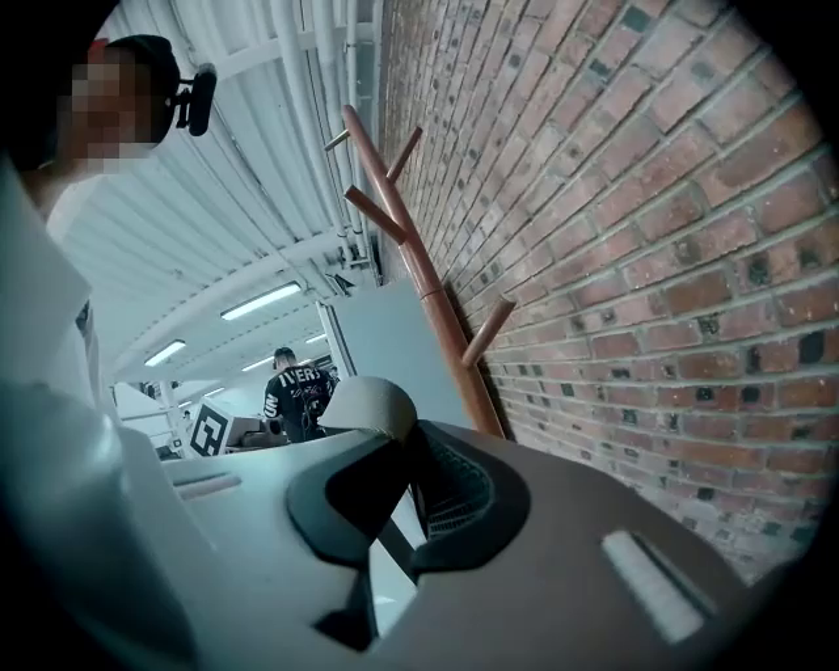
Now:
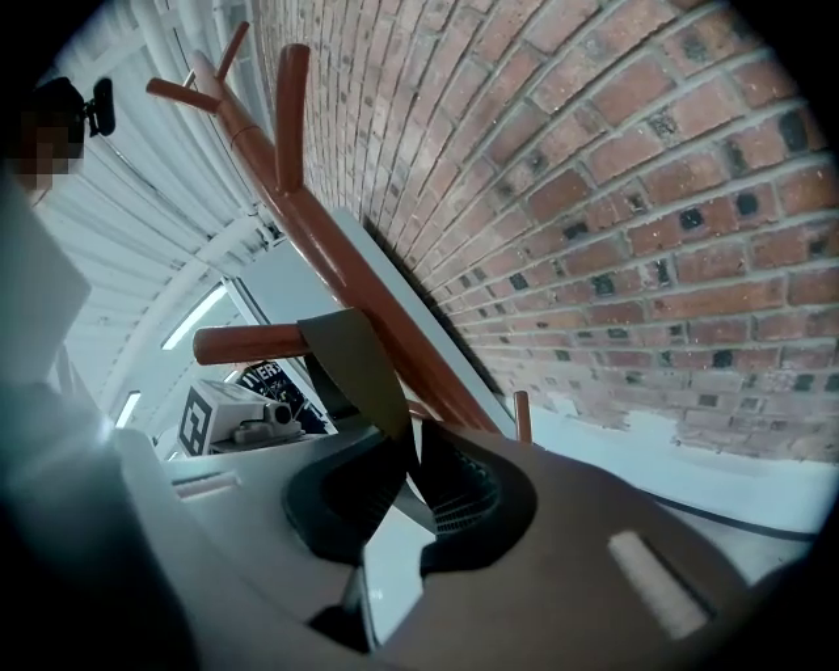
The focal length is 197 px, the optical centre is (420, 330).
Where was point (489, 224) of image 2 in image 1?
[557, 341]
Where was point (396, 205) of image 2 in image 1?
[481, 289]
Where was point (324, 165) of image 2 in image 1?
[422, 225]
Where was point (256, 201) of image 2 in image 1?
[348, 224]
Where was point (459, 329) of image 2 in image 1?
[503, 402]
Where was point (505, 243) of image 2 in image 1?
[565, 359]
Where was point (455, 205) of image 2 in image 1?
[534, 315]
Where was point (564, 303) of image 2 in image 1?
[597, 418]
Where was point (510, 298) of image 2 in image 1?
[557, 398]
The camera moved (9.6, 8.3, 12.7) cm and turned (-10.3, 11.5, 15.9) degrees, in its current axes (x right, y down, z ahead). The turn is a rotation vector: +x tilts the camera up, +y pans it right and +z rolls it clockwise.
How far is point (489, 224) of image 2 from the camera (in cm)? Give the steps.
Match in image 1: (557, 341)
Lens distortion: too large to triangulate
Depth ≈ 37.8 cm
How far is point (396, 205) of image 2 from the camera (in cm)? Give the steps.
Match in image 1: (481, 289)
Lens distortion: too large to triangulate
Depth ≈ 56.4 cm
